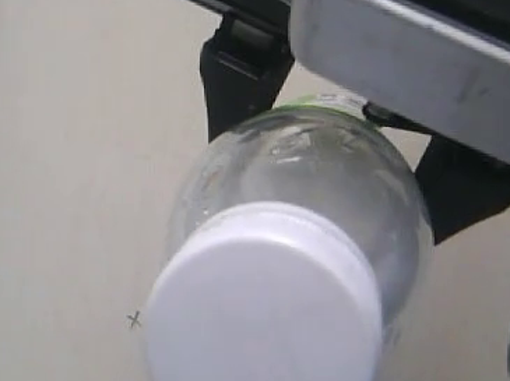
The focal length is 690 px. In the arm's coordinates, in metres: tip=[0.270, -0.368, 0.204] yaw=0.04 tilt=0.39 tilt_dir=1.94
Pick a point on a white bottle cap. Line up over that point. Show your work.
White bottle cap: pixel (263, 335)
Where the gripper would land: (252, 315)
Error right in the image ≈ 0.003 m
Error up in the image ≈ 0.001 m
Image right, in the arm's axes = (cos(yaw), sin(yaw)) = (cos(0.04), sin(0.04)) = (0.999, 0.040)
Image up, in the arm's axes = (-sin(yaw), cos(yaw)) = (-0.040, 0.999)
Move = error right × image right + error up × image up = 0.003 × (0.999, 0.040) + 0.001 × (-0.040, 0.999) = (0.003, 0.001) m
New position = tip + move = (0.270, -0.368) + (0.003, 0.001) = (0.273, -0.367) m
Distance to move = √(0.003² + 0.001²) = 0.003 m
Lined up before moving (within 0.02 m)? 0.003 < 0.02, so yes
